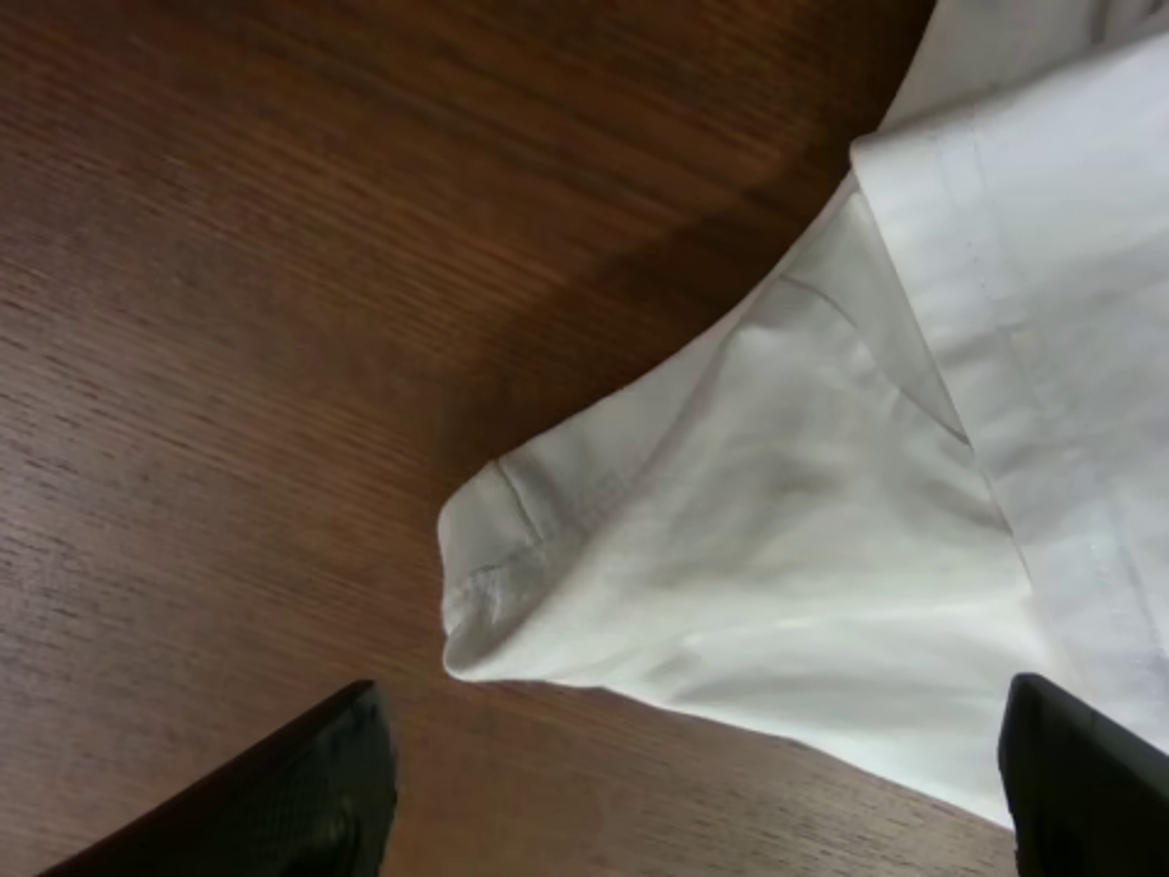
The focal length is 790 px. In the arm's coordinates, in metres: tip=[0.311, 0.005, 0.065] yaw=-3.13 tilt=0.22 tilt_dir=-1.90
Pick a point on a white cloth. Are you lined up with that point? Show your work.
White cloth: pixel (1060, 439)
Where the gripper would land: (675, 520)
Error right in the picture ≈ 0.083 m
Error up in the picture ≈ 0.015 m
Picture right, in the arm's axes = (cos(yaw), sin(yaw)) = (cos(-3.13), sin(-3.13)) = (-1.000, -0.012)
Picture up, in the arm's axes = (-sin(yaw), cos(yaw)) = (0.012, -1.000)
Move = error right × picture right + error up × picture up = 0.083 × (-1.000, -0.012) + 0.015 × (0.012, -1.000) = (-0.083, -0.016) m
Target = tip + move = (0.311, 0.005) + (-0.083, -0.016) = (0.228, -0.011) m
Length of the move = √((-0.083)² + (-0.016)²) = 0.085 m
Lined up (within 0.02 m)? 0.085 ≥ 0.02, so no
